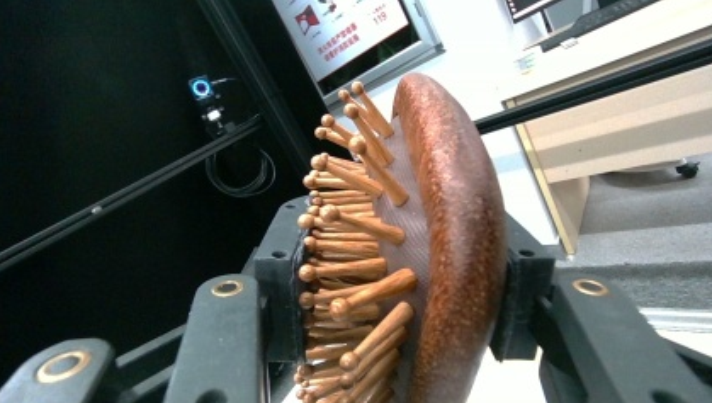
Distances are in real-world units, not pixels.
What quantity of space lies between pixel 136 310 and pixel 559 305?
1.342 metres

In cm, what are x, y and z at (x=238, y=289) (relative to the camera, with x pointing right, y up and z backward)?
(-2.3, -1.8, -7.3)

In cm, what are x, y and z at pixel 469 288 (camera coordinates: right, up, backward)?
(2.0, -1.5, -6.4)

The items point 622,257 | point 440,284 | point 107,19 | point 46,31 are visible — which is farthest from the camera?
point 622,257

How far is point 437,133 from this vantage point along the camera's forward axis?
7.6cm

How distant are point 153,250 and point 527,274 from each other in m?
1.334

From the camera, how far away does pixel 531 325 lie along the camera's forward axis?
0.081m

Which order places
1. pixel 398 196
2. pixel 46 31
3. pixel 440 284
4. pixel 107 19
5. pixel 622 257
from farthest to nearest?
1. pixel 622 257
2. pixel 107 19
3. pixel 46 31
4. pixel 398 196
5. pixel 440 284

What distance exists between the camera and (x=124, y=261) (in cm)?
114.2

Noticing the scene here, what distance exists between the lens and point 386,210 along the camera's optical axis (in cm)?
9.2

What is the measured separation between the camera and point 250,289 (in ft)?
0.240

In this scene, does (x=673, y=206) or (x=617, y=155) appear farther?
(x=673, y=206)

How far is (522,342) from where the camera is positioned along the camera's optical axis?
0.083 meters

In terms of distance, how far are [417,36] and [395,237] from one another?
1326mm

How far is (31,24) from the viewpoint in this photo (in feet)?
3.424

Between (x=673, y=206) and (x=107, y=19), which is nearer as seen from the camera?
(x=107, y=19)

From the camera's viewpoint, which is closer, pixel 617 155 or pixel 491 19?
pixel 617 155

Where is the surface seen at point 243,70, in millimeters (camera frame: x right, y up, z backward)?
(-419, 489, -1375)

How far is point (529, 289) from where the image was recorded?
0.080 meters

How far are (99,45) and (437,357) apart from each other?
146.0 cm

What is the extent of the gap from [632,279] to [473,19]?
0.995m

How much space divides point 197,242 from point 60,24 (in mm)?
774

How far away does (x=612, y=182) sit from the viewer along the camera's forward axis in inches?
66.25
